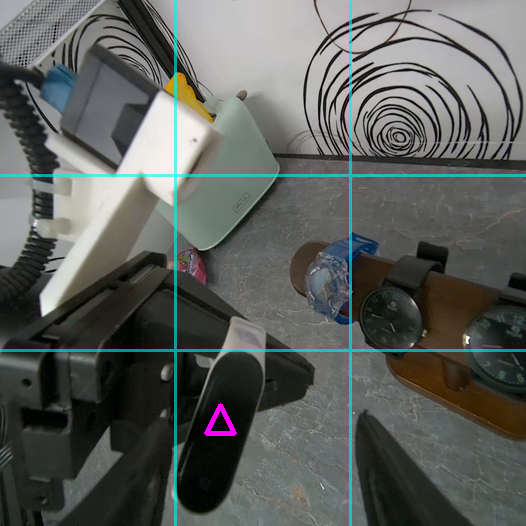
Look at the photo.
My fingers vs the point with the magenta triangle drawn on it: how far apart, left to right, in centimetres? 1.4 centimetres to the left
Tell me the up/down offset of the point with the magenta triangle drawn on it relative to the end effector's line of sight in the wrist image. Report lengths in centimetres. 0.4 centimetres up
